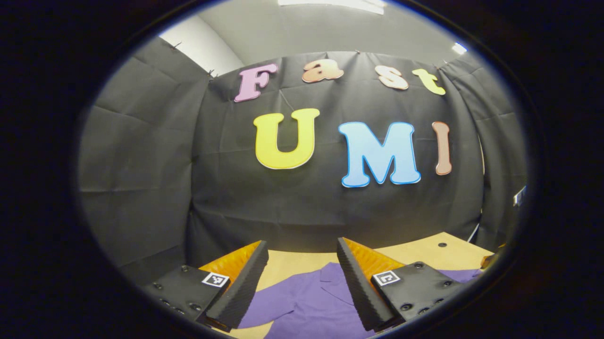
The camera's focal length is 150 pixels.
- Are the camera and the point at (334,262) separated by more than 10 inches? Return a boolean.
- true
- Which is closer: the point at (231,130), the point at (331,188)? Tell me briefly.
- That would be the point at (331,188).
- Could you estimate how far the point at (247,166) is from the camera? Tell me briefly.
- That's 29.7 inches.
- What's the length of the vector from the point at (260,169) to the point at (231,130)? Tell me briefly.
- 14.1 inches or so.
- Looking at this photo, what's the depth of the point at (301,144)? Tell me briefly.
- 28.1 inches from the camera.
